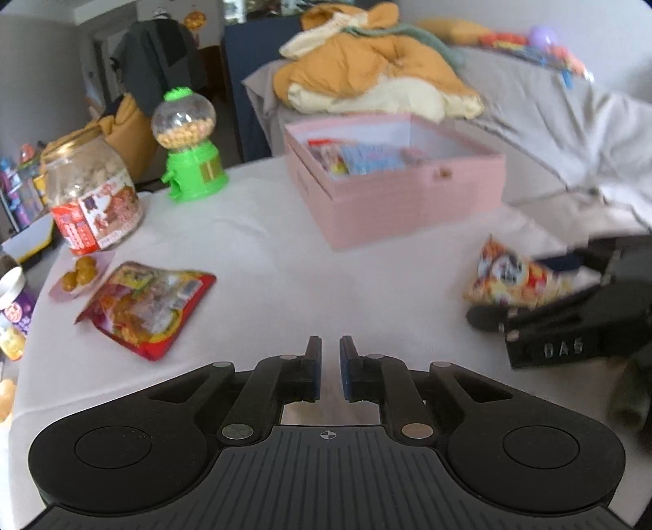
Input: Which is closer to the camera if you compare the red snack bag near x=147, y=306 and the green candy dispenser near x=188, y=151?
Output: red snack bag
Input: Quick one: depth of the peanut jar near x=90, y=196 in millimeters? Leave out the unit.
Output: 261
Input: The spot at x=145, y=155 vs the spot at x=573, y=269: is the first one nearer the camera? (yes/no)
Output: No.
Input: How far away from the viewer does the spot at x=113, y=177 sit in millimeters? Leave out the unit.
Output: 283
